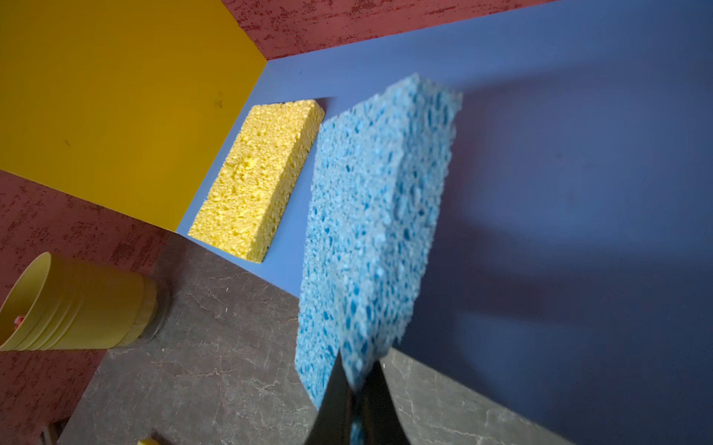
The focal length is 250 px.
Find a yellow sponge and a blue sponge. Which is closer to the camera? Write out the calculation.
Yellow sponge: pixel (241, 212), depth ≈ 17.8 cm
Blue sponge: pixel (382, 160), depth ≈ 6.7 cm
Compare the depths: 6.7 < 17.8
Answer: blue sponge
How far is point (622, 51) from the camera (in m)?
0.118
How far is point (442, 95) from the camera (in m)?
0.062
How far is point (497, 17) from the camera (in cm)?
15.9
